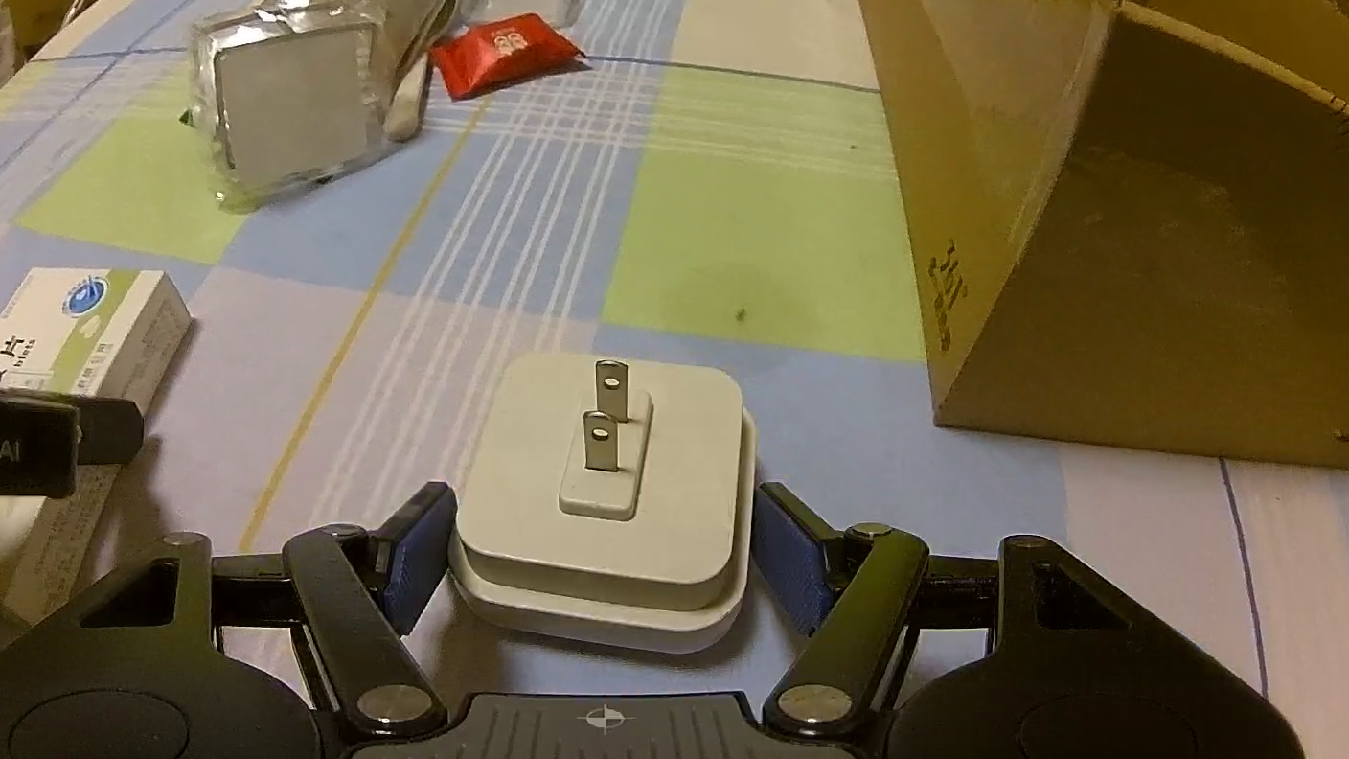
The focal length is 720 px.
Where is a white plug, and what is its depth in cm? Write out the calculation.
Position in the image: (603, 520)
Endpoints: (590, 640), (619, 362)
Span in pixels = √((619 - 590)² + (640 - 362)²) = 280 px
Real span ≈ 5.0 cm
Distance from the camera = focal length · real span / span in pixels = 720 · 5.0 / 280 = 12.9 cm
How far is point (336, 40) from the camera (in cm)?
24.4
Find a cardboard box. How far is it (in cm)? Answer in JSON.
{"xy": [1130, 130], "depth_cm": 11.2}
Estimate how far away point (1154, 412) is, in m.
0.165
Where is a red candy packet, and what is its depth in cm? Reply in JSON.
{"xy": [517, 48], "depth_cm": 31.3}
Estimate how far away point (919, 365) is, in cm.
20.6
